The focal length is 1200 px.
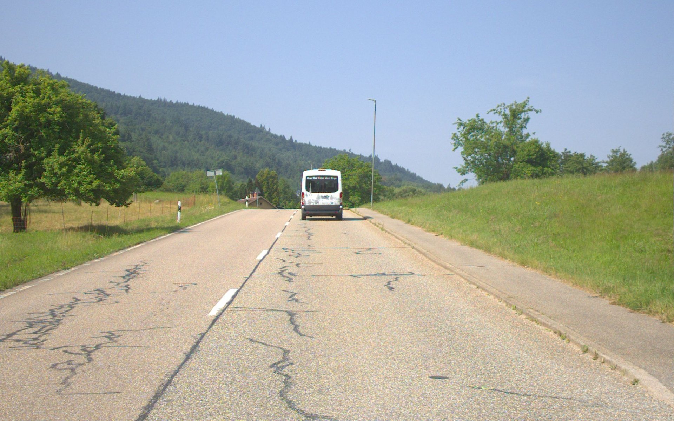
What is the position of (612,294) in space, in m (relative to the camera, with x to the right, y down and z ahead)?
(3.91, 1.24, 16.91)

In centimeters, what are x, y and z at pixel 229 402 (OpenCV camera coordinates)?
(-77, 142, 876)

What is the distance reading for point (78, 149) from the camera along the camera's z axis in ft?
136

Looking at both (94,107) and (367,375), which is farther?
(94,107)

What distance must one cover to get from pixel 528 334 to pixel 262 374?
406 cm

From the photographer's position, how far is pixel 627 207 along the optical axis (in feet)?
97.8

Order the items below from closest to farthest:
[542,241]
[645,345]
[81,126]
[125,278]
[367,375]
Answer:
[367,375] → [645,345] → [125,278] → [542,241] → [81,126]

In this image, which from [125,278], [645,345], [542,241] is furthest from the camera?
[542,241]

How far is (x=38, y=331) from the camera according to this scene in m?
14.1

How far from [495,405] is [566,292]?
937 cm

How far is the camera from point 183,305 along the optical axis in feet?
53.9

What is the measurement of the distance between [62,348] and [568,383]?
5.28m

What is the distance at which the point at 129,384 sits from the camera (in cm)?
969

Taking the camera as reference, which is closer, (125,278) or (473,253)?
(125,278)

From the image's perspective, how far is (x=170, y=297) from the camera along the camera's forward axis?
58.3 feet

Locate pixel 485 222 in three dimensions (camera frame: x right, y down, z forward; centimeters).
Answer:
(454, 50, 3630)

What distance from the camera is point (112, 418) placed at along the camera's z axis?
8215 millimetres

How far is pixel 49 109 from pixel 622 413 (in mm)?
35403

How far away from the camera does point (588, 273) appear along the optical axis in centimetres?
1974

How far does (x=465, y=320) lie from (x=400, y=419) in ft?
21.1

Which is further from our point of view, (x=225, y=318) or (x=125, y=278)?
(x=125, y=278)

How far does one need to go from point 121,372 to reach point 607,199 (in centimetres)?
2319

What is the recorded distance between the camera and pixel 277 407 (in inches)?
340
